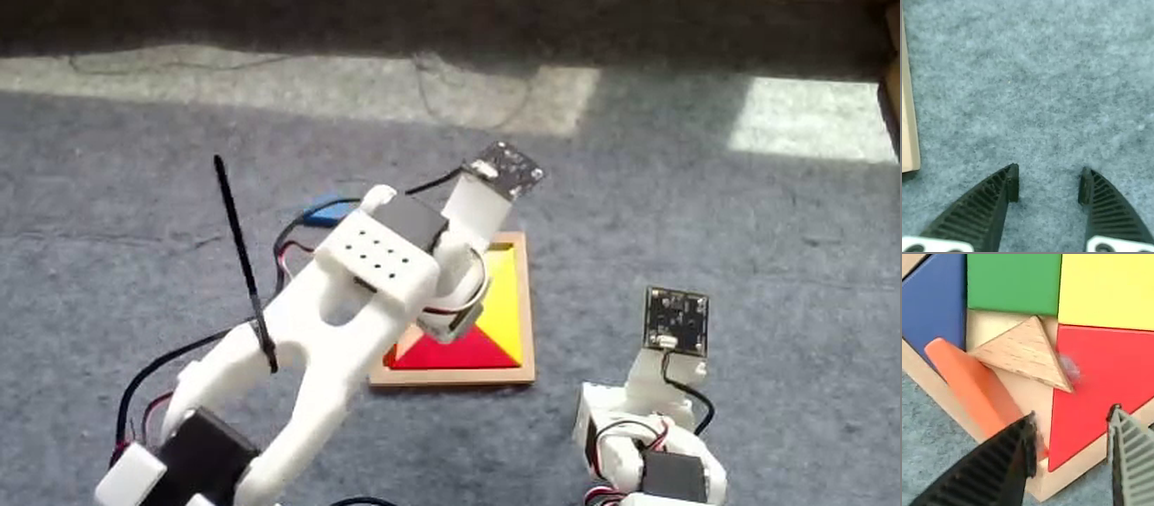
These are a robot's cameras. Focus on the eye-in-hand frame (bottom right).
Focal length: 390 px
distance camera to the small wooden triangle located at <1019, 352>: 6.2 inches
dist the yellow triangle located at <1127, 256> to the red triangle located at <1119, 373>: 1.8 inches
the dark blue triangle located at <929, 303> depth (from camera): 6.2 inches
